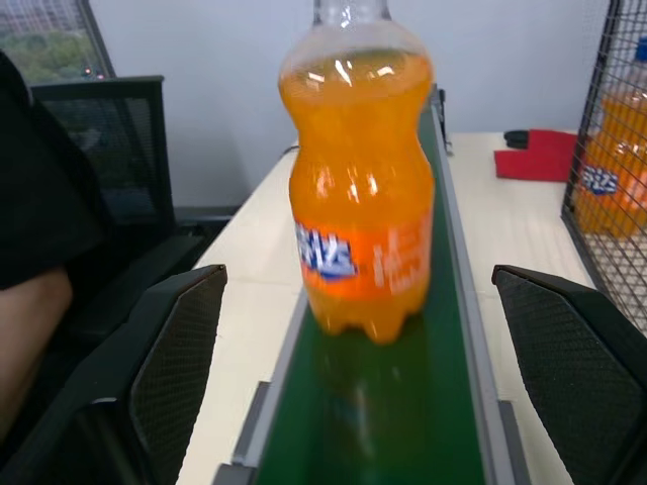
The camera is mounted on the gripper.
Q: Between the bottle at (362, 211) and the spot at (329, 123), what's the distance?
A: Around 3.6 cm
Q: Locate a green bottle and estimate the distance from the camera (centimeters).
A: Not in the image
